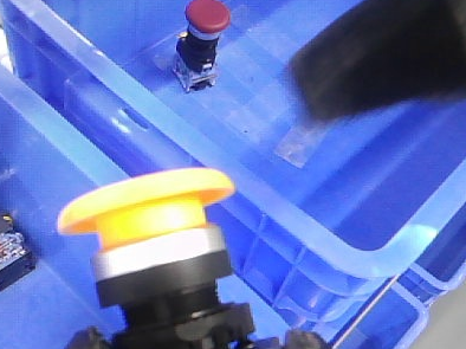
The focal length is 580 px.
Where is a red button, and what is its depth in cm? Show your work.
Location: (207, 14)
Edge pixels: (186, 15), (230, 15)
Apparent size = 230 - 186 = 44 px
Physical size ≈ 3.8 cm
Depth = focal length · physical size / apparent size = 580 · 3.8 / 44 = 50.1 cm
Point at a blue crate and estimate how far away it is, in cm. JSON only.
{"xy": [341, 204], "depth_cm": 50.7}
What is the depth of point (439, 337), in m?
1.377
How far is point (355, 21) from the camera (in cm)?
17.2
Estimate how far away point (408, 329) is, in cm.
92.7
